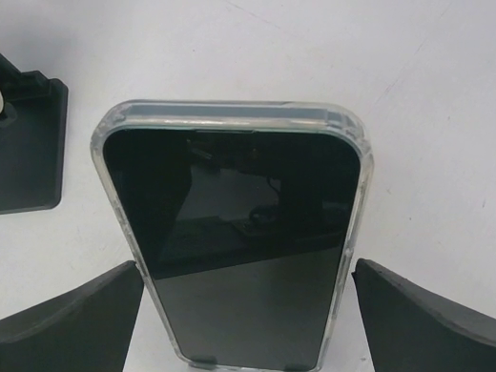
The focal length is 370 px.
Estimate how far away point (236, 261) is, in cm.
12.9
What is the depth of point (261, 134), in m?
0.09
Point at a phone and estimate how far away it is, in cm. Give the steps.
Pixel: (237, 199)
Edges: (125, 233), (353, 241)
Size in the image = √((353 - 125)² + (241 - 233)²) = 228 px
Actual size ≈ 7.3 cm
Distance = focal length × actual size / size in the image = 370 × 7.3 / 228 = 11.8 cm
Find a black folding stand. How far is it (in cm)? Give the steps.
Pixel: (20, 144)
Edges: (3, 213), (13, 66)
Size in the image = √((13 - 3)² + (213 - 66)²) = 147 px
Actual size ≈ 11.4 cm
Distance = focal length × actual size / size in the image = 370 × 11.4 / 147 = 28.7 cm
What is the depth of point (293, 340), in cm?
16.7
